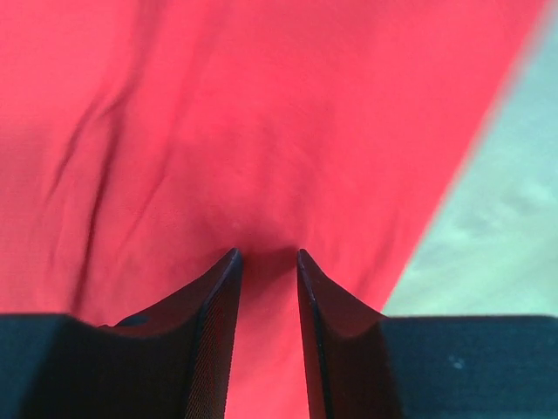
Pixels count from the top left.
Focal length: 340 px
(1) Estimate the left/right move needed to align the gripper with the red cloth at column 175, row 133.
1) left 34 mm
2) right 34 mm
Solution: 1
(2) Tell me how much farther the gripper must advance to line up with the red cloth.
1) 36 mm
2) 51 mm
3) 25 mm
Solution: 3
